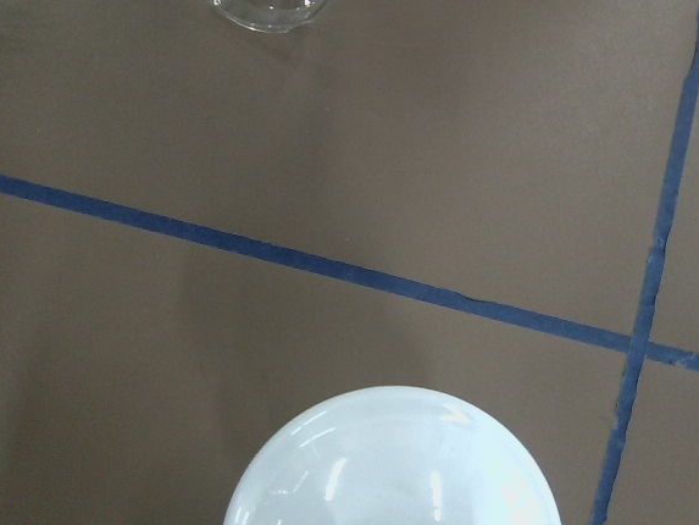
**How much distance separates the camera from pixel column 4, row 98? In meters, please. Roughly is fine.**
0.32m.

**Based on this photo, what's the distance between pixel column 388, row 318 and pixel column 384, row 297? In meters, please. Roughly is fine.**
0.01m.

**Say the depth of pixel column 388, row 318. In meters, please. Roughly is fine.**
0.31m.

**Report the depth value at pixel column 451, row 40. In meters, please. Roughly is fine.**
0.33m.

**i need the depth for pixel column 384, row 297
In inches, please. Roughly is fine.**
12in.

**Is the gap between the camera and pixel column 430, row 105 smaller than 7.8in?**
No.

